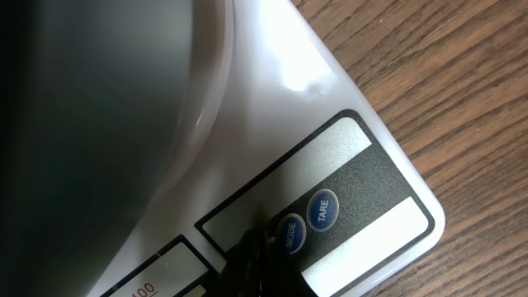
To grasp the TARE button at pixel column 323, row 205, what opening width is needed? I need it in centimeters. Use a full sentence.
To grasp the TARE button at pixel column 323, row 205, the gripper must open about 1.1 centimeters.
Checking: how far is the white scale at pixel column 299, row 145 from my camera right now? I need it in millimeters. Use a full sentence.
Along the camera's viewing axis, the white scale at pixel column 299, row 145 is 90 millimeters out.
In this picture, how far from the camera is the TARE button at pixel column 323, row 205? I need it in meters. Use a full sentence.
Along the camera's viewing axis, the TARE button at pixel column 323, row 205 is 0.093 meters out.
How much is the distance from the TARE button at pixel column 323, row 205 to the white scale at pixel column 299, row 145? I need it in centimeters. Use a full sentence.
The distance of the TARE button at pixel column 323, row 205 from the white scale at pixel column 299, row 145 is about 2.3 centimeters.
